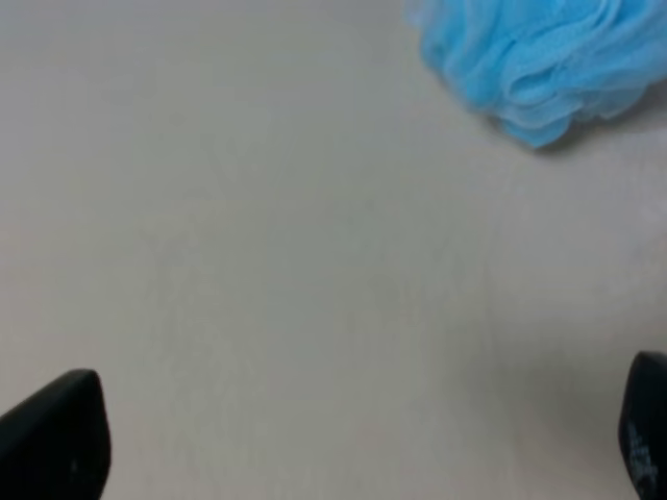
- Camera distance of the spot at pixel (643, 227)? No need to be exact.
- approx. 39 cm
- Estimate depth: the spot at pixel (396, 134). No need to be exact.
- approx. 40 cm
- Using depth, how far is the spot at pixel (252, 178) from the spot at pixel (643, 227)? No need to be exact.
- approx. 24 cm
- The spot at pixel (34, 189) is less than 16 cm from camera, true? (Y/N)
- N
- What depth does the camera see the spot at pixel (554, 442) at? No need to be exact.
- approx. 37 cm
